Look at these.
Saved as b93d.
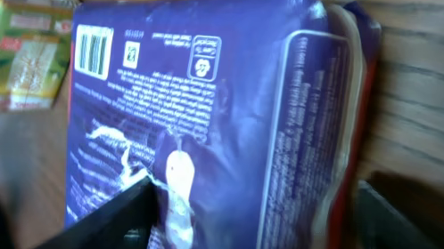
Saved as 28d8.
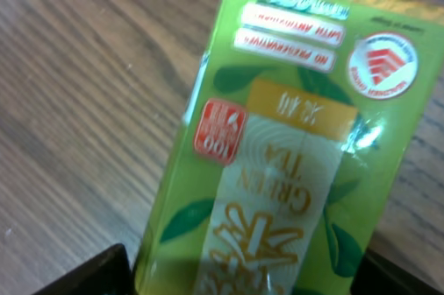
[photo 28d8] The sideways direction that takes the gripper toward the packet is right.
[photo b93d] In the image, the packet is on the left.
